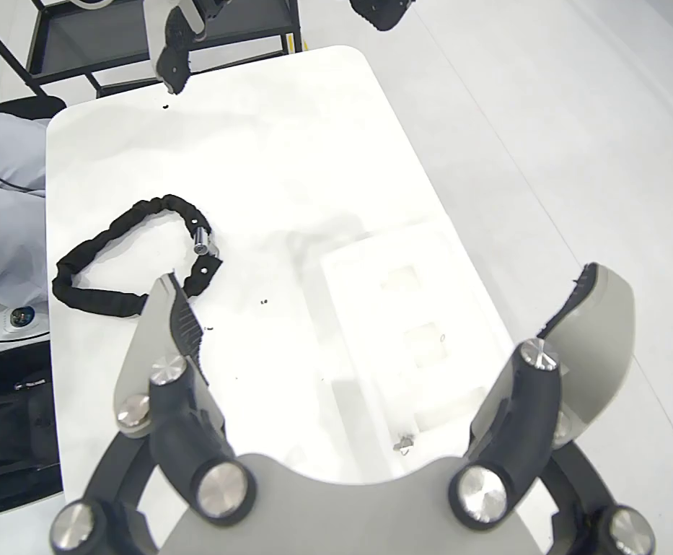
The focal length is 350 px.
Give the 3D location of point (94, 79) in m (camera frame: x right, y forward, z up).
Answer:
(-0.890, 1.229, 0.724)

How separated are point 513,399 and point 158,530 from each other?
498 mm

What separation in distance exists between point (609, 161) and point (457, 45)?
81.5cm

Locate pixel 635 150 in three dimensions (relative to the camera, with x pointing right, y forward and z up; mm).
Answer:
(1215, 1219, 513)

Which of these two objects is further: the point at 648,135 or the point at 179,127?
the point at 648,135

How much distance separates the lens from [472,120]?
1.273m

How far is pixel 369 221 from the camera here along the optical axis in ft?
1.751

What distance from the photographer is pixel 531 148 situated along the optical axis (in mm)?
1230

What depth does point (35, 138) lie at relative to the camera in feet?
2.253

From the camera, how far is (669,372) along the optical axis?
980 mm

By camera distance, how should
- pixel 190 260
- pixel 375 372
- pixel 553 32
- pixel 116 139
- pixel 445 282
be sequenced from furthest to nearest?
1. pixel 553 32
2. pixel 116 139
3. pixel 190 260
4. pixel 445 282
5. pixel 375 372

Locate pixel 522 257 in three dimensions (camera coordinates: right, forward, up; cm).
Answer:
(62.1, 110.2, 6.8)

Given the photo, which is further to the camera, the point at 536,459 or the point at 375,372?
the point at 375,372

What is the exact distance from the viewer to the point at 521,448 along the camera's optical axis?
6.5 cm

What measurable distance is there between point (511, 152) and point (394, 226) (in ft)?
3.265

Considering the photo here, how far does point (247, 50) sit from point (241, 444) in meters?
1.505

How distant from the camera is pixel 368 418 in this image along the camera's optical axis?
45.0cm

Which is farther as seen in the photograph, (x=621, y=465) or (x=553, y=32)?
(x=553, y=32)

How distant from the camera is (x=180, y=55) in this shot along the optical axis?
18.1 cm

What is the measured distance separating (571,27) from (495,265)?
1.370 m

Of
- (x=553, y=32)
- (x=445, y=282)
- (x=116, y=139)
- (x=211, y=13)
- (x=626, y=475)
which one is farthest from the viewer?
(x=553, y=32)

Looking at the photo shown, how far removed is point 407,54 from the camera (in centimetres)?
138.1

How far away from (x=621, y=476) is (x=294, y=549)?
129.0 cm
